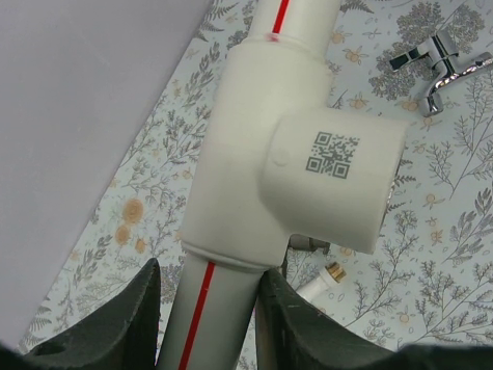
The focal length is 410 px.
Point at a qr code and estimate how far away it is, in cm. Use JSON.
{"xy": [332, 151], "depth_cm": 9.9}
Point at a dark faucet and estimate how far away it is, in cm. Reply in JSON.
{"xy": [439, 50], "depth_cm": 43.6}
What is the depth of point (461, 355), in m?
0.033
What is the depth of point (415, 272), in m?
0.443
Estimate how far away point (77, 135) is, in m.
0.564
